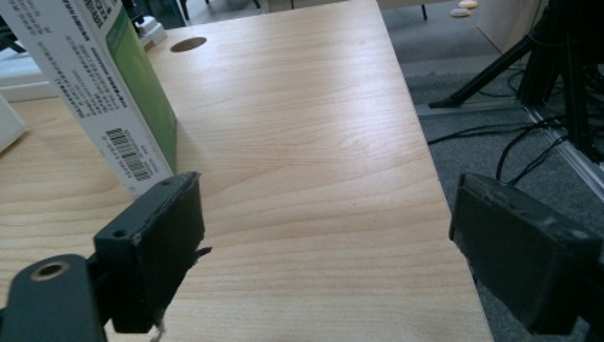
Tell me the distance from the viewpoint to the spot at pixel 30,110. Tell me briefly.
Seen from the camera, the spot at pixel 30,110 lies at a depth of 0.329 metres.

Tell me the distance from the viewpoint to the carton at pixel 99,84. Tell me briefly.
Seen from the camera, the carton at pixel 99,84 lies at a depth of 0.148 metres.

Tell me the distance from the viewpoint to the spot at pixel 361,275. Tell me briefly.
Seen from the camera, the spot at pixel 361,275 lies at a depth of 0.133 metres.

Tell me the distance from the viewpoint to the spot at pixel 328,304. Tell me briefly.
Seen from the camera, the spot at pixel 328,304 lies at a depth of 0.126 metres.

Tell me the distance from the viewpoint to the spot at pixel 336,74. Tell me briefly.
Seen from the camera, the spot at pixel 336,74 lies at a depth of 0.275 metres.

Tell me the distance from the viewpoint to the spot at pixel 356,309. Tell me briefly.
Seen from the camera, the spot at pixel 356,309 lies at a depth of 0.122 metres.

